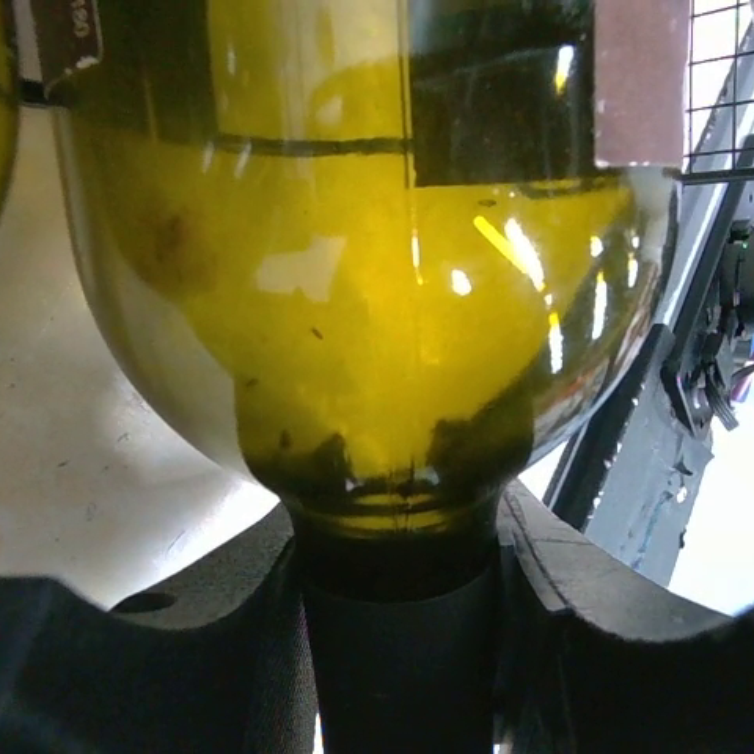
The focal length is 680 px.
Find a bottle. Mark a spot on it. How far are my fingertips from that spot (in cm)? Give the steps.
Where the fingertips would meet: at (411, 465), depth ≈ 14.9 cm
Bottle: at (374, 259), depth ≈ 5.9 cm
Ahead = object depth - fingertip depth = 5.9 - 14.9 = -9.0 cm
Right of the fingertips ≈ -0.3 cm
Down from the fingertips ≈ -2.9 cm
Distance = sqrt(ahead^2 + right^2 + down^2) = sqrt((-9.0)^2 + (-0.3)^2 + (-2.9)^2) = 9.5 cm
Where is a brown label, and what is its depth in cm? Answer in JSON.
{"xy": [643, 38], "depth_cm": 6.5}
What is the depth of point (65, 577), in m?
0.120
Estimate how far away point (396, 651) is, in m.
0.088
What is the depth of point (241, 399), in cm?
6.6
